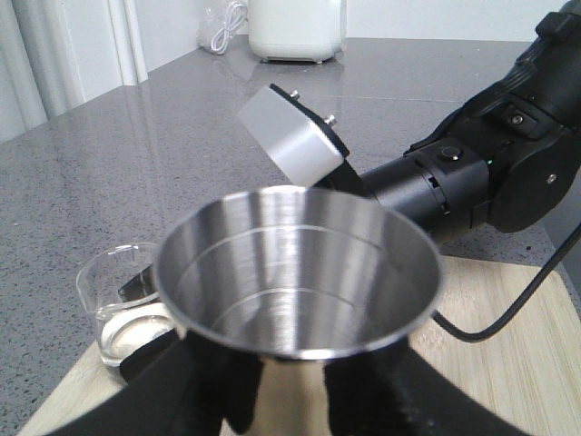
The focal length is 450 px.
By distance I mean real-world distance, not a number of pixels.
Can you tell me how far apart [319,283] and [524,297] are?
222 mm

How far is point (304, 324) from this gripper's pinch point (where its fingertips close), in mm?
18

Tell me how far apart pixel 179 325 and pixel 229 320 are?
0.028 m

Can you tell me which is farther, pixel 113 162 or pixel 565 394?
pixel 113 162

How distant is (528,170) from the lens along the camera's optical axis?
23.7 cm

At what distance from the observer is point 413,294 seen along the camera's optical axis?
81mm

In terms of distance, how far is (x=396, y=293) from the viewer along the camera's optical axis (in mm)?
86

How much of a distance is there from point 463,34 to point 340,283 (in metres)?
1.298

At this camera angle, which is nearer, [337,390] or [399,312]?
[337,390]

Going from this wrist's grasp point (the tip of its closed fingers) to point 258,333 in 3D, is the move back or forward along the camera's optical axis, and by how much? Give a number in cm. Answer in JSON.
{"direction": "back", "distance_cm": 1.8}

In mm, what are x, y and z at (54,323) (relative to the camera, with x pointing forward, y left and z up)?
(301, 157, -83)

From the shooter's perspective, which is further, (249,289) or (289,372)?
(249,289)

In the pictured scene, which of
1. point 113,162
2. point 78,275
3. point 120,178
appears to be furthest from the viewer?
point 113,162

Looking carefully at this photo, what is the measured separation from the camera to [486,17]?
3.909ft

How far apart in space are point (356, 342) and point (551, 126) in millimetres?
198

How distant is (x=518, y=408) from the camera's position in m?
0.221

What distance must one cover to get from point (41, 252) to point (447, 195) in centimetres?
32.2

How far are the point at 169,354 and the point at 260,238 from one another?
28 millimetres

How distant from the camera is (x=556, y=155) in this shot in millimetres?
240

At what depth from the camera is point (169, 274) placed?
7.4cm

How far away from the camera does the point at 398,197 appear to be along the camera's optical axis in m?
0.233

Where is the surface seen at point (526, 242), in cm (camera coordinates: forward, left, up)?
(38.0, -19.8, -3.6)

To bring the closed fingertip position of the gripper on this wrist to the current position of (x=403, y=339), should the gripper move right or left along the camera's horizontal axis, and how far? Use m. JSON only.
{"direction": "right", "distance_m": 0.019}

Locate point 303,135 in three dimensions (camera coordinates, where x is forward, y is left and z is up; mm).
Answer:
(196, -6, 28)

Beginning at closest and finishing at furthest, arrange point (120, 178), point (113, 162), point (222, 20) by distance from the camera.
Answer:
1. point (120, 178)
2. point (113, 162)
3. point (222, 20)

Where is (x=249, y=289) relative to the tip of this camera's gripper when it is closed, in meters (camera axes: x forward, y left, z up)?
(-0.022, 0.008, 0.014)

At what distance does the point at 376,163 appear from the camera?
0.525 metres
